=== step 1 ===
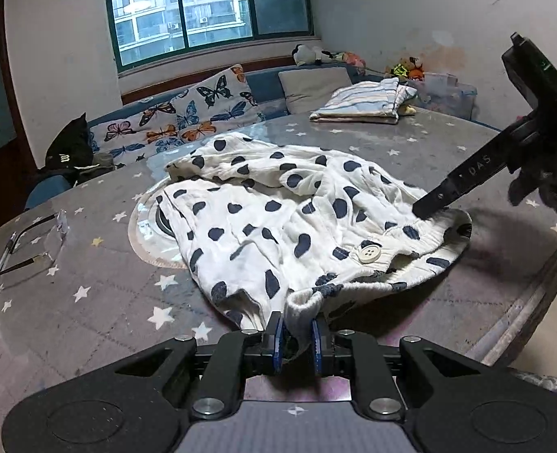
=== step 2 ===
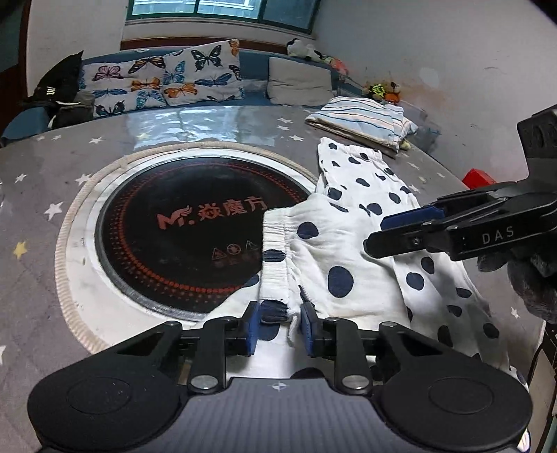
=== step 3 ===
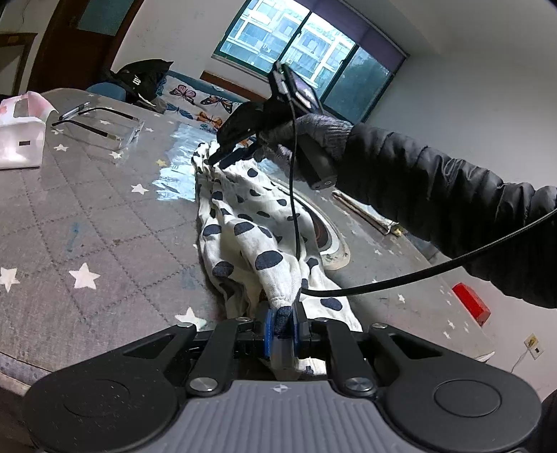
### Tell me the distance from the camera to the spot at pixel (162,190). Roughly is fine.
1 ft

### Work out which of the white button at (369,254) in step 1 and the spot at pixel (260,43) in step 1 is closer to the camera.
the white button at (369,254) in step 1

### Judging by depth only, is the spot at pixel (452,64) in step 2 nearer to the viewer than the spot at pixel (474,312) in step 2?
no

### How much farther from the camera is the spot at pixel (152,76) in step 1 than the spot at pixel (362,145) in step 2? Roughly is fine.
6 ft

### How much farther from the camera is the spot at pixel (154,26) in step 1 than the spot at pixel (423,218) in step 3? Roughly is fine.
6 ft

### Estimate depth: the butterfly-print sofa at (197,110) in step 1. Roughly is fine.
6 ft

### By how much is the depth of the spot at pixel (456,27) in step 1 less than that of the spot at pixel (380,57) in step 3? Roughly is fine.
4 ft

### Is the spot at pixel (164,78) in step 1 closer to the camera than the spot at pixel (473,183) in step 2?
no

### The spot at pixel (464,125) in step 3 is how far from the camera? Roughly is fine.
6 ft

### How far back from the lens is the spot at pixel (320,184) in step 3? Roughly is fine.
1 ft

